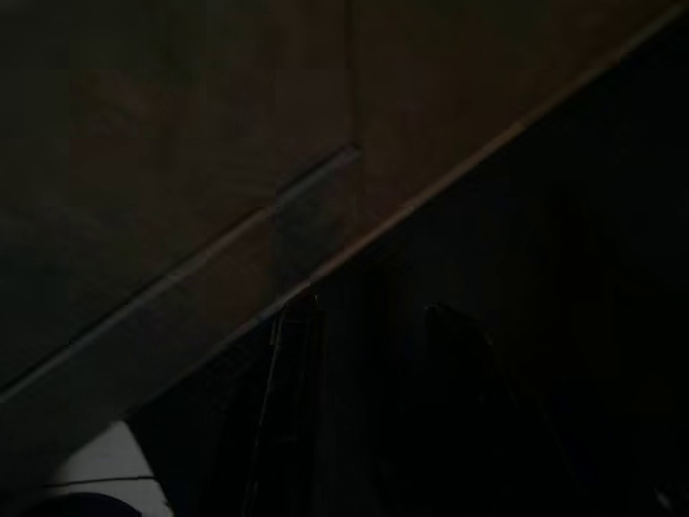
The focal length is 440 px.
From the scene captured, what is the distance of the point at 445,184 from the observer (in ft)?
2.319

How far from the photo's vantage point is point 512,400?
0.075 meters

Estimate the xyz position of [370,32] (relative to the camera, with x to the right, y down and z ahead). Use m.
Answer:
(0.019, -0.154, 0.299)

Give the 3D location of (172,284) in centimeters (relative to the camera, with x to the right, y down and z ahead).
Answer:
(-16.1, 2.8, 40.7)

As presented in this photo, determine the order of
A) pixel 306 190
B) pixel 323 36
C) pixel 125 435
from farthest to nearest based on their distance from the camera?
pixel 125 435 → pixel 306 190 → pixel 323 36

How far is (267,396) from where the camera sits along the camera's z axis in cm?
7.2

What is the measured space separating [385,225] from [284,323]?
1.994 feet

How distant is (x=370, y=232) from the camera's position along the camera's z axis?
66.7 centimetres

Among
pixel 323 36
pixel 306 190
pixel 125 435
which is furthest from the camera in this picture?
pixel 125 435

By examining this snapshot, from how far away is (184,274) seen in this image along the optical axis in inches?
15.87

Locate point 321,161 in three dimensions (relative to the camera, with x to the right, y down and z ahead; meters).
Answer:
(-0.021, -0.085, 0.395)

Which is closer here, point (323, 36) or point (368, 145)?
point (323, 36)

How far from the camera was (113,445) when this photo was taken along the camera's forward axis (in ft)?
2.125

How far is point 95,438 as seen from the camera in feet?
2.105

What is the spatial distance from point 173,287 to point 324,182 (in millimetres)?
177

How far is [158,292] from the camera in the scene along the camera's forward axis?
1.314 ft

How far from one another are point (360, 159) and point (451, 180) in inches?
12.30

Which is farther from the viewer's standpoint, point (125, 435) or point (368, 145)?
point (125, 435)

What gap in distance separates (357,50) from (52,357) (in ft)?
1.180

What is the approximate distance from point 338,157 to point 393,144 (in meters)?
0.085

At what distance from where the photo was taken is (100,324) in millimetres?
383

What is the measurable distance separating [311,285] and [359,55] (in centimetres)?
43.9
